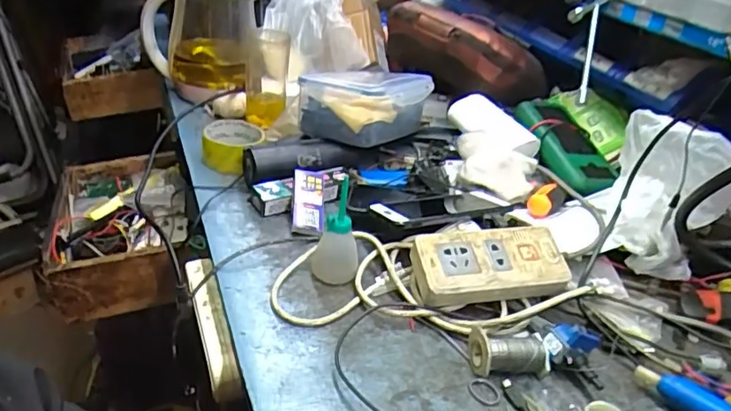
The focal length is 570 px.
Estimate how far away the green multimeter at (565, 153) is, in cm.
82.2
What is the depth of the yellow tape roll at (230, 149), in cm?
80.5
